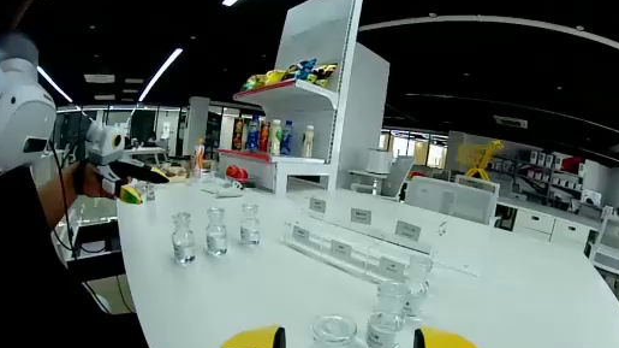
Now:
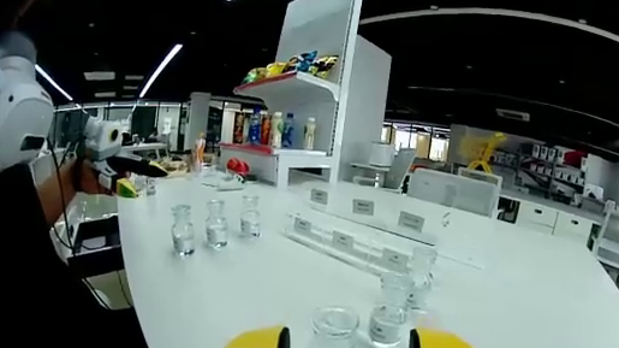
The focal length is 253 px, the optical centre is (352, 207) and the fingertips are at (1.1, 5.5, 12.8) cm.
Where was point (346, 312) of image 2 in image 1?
[344, 319]
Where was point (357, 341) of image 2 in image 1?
[355, 347]
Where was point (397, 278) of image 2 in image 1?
[393, 287]
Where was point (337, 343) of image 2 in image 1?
out of view
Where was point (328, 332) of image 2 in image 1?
[327, 339]
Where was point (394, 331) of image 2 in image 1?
[391, 338]
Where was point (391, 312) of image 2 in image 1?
[387, 319]
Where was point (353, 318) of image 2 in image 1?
[351, 326]
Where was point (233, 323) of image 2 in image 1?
[231, 326]
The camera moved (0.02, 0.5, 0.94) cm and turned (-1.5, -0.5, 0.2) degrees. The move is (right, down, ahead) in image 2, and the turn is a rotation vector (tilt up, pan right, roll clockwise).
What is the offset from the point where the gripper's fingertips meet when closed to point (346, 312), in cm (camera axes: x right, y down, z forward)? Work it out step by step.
Same point in image 1: (344, 319)
Lens distortion: small
Corrected for the turn = (344, 319) rotated by (1.5, 0.5, -0.2) degrees = (347, 311)
Parallax in x = 347 − 346 = 1 px, too small to triangulate
Depth by eye ≈ 19.9 cm
Right of the camera ≈ -0.5 cm
Down from the camera ≈ 8.7 cm
Offset = (right, down, depth) − fingertips = (-0.5, 8.7, 19.9) − (1.1, 5.5, 12.8) = (-1.6, 3.2, 7.1) cm
Between the fingers? no
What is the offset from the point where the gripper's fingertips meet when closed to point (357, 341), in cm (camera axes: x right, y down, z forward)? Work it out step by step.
Same point in image 1: (355, 347)
Lens distortion: too large to triangulate
Depth by eye ≈ 27.7 cm
Right of the camera ≈ 0.6 cm
Down from the camera ≈ 16.2 cm
Offset = (right, down, depth) − fingertips = (0.6, 16.2, 27.7) − (1.1, 5.5, 12.8) = (-0.5, 10.7, 14.9) cm
Between the fingers? no
